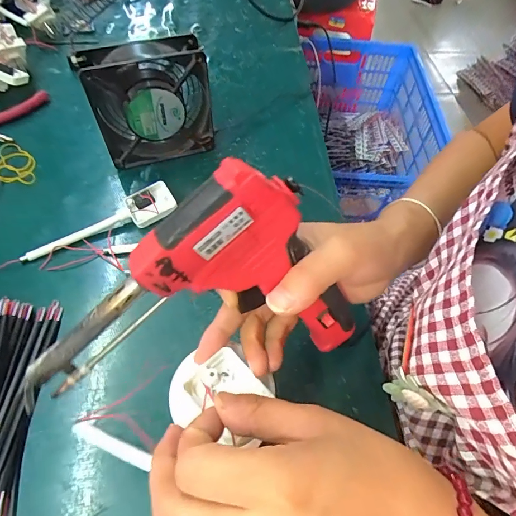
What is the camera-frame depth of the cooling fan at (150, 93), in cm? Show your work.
Edges: (88, 103), (209, 83)
Actual size across the line of sight ≈ 13.4 cm
Size in the image = sqrt((209 - 88)^2 + (103 - 83)^2) = 123 px
Focal length ≈ 370 px
Distance from the camera = focal length * actual size / size in the image = 370 * 13.4 / 123 = 40.3 cm
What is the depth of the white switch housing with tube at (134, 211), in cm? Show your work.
Edges: (23, 263), (169, 190)
Actual size across the line of sight ≈ 16.6 cm
Size in the image = sqrt((169 - 23)^2 + (263 - 190)^2) = 163 px
Distance from the camera = focal length * actual size / size in the image = 370 * 16.6 / 163 = 37.7 cm
